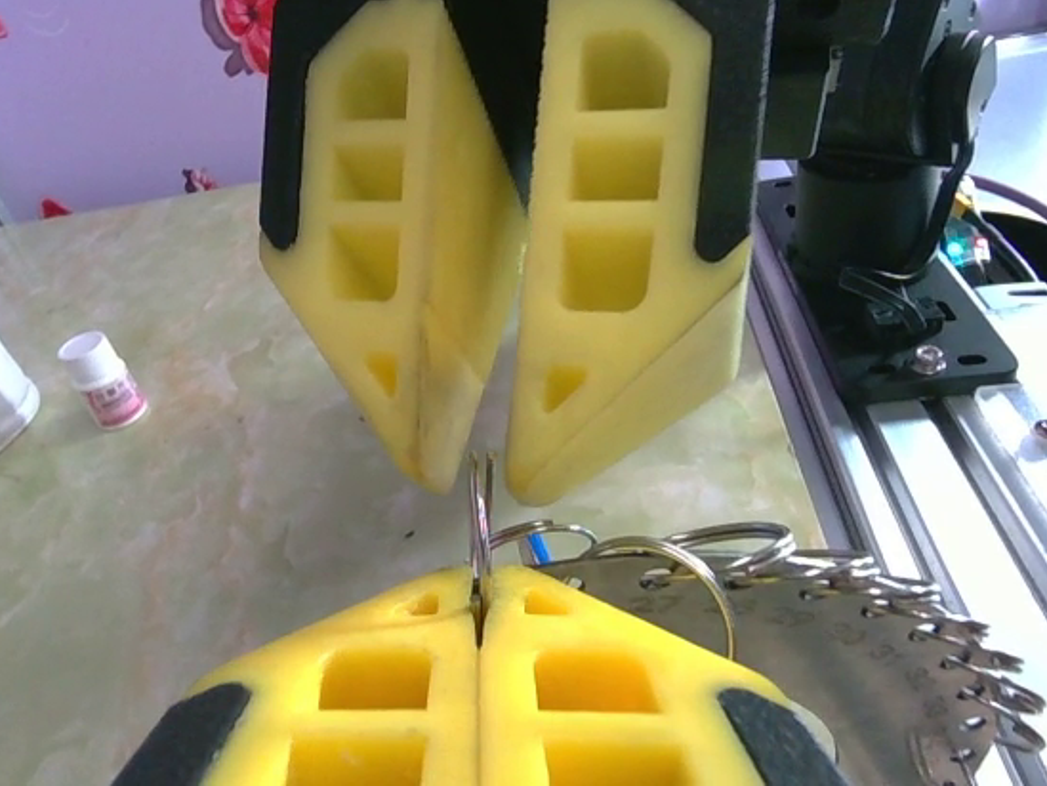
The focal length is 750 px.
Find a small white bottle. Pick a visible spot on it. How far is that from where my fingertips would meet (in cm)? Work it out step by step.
Where the fingertips would meet: at (479, 561), depth ≈ 9.5 cm
Small white bottle: at (103, 380), depth ≈ 40.3 cm
Ahead = object depth − fingertip depth = 40.3 − 9.5 = 30.8 cm
Right of the fingertips ≈ -20.0 cm
Down from the fingertips ≈ -0.1 cm
Total distance = √(ahead² + right² + down²) = √(30.8² + (-20.0)² + (-0.1)²) = 36.7 cm
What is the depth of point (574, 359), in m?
0.087
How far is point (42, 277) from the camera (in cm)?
61.7
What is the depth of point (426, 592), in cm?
8.3
